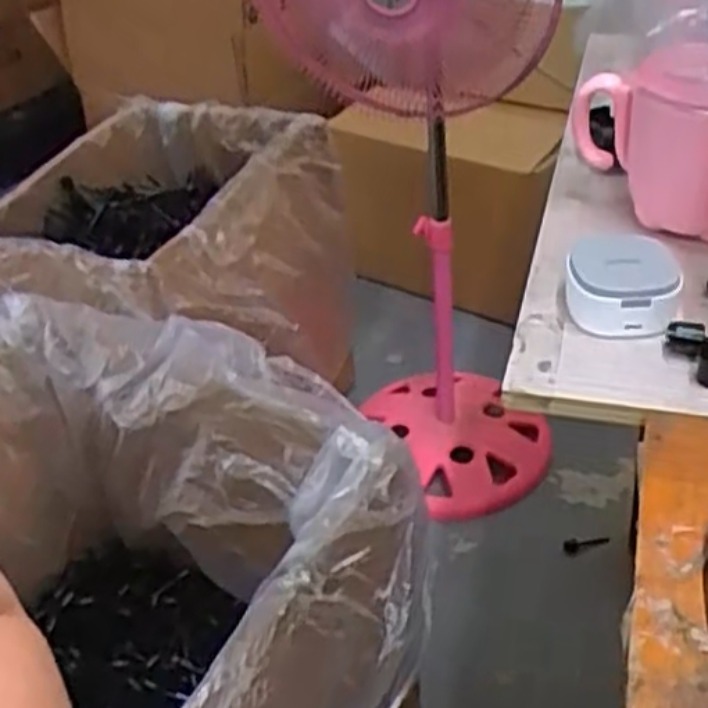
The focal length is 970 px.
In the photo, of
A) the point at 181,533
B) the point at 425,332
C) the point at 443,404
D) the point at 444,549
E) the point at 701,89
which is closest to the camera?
the point at 701,89

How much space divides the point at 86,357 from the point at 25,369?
86 millimetres

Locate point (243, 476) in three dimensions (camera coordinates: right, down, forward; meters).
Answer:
(-0.092, 0.103, 0.836)

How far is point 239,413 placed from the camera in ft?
2.685

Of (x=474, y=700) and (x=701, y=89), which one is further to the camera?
(x=474, y=700)

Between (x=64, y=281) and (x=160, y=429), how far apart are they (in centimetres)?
31.6

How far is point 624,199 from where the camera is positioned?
0.557m

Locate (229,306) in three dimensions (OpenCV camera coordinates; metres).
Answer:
(-0.144, -0.057, 1.149)

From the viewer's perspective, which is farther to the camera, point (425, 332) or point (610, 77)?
point (425, 332)

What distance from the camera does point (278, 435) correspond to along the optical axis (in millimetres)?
811

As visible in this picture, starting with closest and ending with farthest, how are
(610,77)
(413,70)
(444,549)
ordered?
1. (610,77)
2. (413,70)
3. (444,549)

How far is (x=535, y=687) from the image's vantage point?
1106 millimetres

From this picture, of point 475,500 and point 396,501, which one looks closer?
point 396,501

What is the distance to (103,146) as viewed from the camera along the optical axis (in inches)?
55.30

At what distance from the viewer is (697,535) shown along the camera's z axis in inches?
13.94

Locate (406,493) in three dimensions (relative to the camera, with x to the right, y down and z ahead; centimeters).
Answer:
(4.1, 10.7, 75.3)

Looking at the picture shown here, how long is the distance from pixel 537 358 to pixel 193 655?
681 mm

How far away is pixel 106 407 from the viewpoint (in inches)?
34.88

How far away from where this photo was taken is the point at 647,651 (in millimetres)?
321

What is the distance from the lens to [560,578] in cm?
128.7

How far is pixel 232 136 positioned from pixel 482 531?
67.0cm

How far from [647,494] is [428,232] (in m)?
0.911

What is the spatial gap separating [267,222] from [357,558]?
62.5cm
